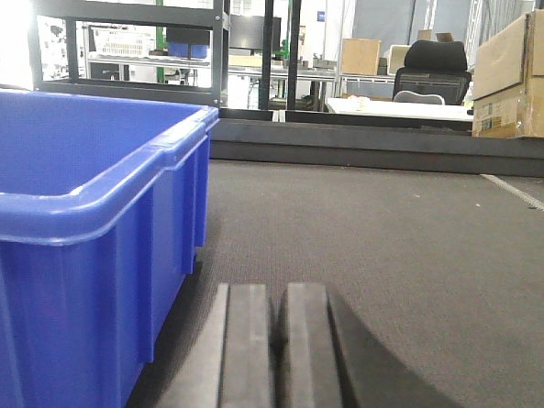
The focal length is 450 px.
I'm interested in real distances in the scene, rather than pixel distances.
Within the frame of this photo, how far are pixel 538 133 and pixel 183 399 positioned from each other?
1.089 metres

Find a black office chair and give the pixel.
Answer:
(435,63)

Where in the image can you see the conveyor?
(391, 234)

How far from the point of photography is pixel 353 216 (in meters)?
0.685

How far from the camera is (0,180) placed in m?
0.522

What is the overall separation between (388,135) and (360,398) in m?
0.945

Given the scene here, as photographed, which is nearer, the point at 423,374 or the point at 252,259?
the point at 423,374

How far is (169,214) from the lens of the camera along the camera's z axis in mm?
345

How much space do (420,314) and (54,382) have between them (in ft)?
1.078

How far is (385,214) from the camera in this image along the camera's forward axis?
2.319 ft

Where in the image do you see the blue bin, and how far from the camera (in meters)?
[79,234], 0.189 meters

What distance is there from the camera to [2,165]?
20.38 inches

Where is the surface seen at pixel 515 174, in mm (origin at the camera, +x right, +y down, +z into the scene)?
(533, -65, 1005)

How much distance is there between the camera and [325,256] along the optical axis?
0.550 metres

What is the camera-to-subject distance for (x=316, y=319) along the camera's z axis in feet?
0.317

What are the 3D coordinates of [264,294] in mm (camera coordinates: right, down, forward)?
(-2, 21, 106)

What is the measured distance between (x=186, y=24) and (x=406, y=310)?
1370mm

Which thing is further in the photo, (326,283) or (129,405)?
(326,283)

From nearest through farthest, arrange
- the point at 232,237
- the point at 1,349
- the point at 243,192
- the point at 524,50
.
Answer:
the point at 1,349
the point at 232,237
the point at 243,192
the point at 524,50

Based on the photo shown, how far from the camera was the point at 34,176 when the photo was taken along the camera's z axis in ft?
1.713
